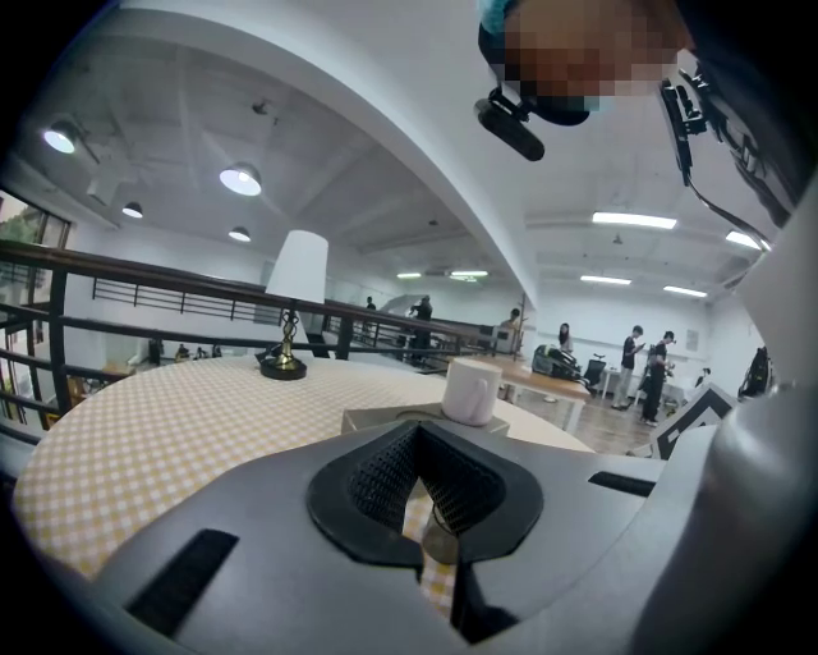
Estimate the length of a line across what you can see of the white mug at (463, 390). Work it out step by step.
True size ≈ 7.8 cm
Edges: (445, 386), (496, 398)
Size in the image = √((496 − 445)² + (398 − 386)²) = 52 px
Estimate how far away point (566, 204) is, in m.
2.53
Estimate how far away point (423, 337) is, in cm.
377.4
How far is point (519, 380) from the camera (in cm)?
111.5
